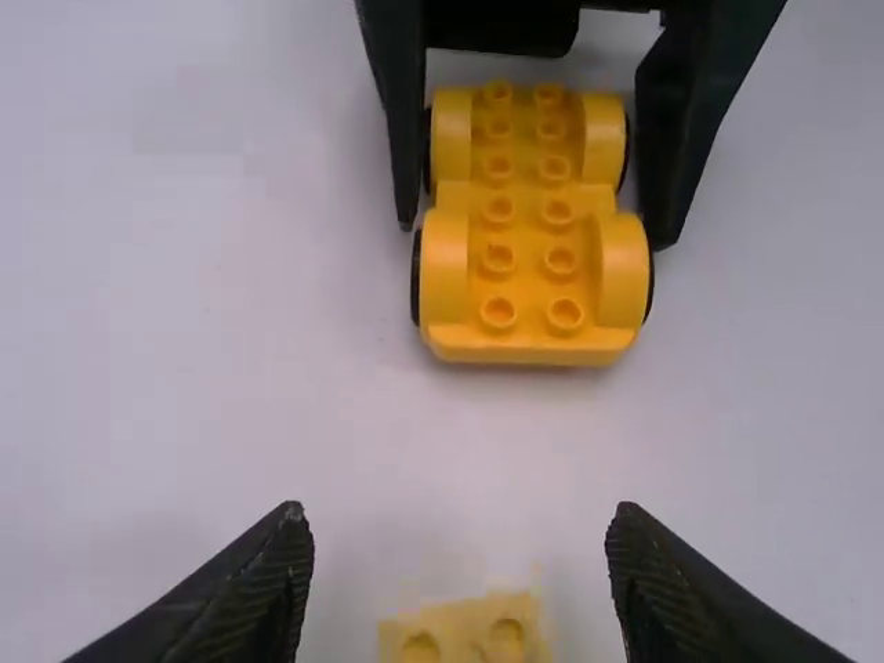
Aligning with the orange-yellow plastic wheeled chassis located at (x=525, y=235). Lateral correction? Vertical correction (cm)? Just the number. Positive means right and down. (1.8, -3.5)
How far in the gripper's pointing direction does the orange-yellow plastic wheeled chassis located at (x=525, y=235) lie beyond the fingertips (cm)? Just the number. 6.8
